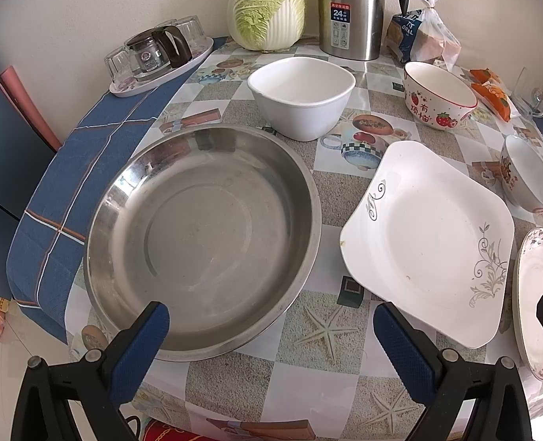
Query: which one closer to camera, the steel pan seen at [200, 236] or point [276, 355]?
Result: Point [276, 355].
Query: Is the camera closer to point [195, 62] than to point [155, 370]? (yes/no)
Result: No.
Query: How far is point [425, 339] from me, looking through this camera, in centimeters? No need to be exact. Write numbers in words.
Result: Seven centimetres.
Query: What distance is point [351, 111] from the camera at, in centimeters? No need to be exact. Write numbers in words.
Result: Twenty-nine centimetres.
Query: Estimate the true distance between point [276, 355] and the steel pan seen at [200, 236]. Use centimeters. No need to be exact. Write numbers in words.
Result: Thirteen centimetres.
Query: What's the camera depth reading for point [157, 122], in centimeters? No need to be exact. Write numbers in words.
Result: Thirty-two centimetres.
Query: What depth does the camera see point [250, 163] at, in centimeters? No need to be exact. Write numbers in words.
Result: Twenty-five centimetres.
